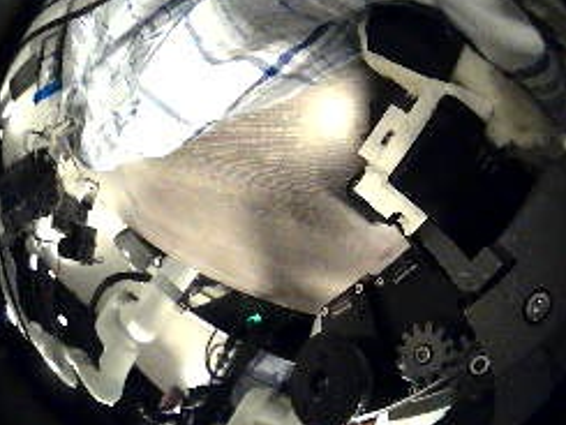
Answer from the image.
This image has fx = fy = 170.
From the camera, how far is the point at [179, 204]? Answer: 19.7 centimeters
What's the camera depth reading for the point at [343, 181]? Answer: 9.8 centimeters
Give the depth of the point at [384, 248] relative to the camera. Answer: 11.9 centimeters
